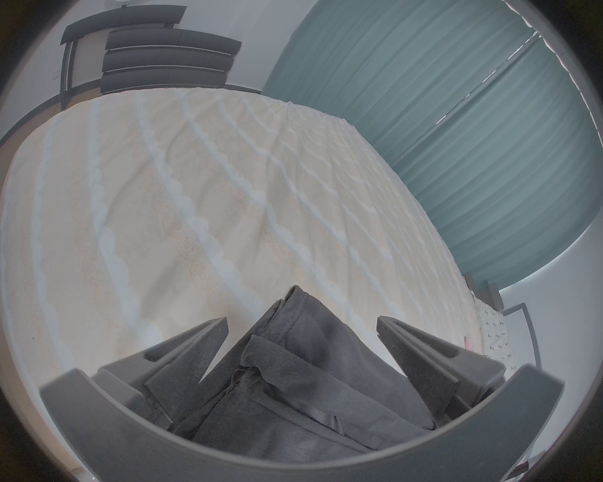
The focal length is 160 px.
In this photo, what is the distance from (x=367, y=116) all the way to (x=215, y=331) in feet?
5.446

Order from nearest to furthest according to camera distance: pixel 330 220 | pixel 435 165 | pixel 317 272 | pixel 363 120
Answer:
pixel 317 272
pixel 330 220
pixel 435 165
pixel 363 120

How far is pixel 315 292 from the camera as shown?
0.164m

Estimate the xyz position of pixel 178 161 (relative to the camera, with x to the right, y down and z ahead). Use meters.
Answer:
(-0.145, -0.095, 0.154)

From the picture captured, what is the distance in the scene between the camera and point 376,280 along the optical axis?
0.230 m

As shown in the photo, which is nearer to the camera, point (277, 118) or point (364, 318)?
point (364, 318)

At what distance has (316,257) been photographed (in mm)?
188

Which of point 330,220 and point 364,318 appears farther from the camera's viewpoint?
point 330,220

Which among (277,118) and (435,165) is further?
(435,165)

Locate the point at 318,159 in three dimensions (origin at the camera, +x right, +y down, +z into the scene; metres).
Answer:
(0.040, -0.180, 0.335)

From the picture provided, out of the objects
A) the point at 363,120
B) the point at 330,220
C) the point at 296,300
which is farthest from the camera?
the point at 363,120

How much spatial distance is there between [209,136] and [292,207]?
17.2 cm

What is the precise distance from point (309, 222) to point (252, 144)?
169mm

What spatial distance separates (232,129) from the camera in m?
0.239

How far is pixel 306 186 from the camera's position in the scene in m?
0.256

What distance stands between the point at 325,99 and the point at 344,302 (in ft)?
5.938

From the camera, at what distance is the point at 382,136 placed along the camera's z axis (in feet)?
3.731

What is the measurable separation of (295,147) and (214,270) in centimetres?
29.5

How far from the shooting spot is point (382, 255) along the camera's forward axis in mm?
274

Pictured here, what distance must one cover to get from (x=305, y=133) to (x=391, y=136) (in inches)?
46.13

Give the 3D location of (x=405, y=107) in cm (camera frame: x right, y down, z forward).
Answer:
(82.3, -105.2, 90.7)

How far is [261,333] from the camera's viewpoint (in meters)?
0.115

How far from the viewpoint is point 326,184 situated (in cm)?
29.3
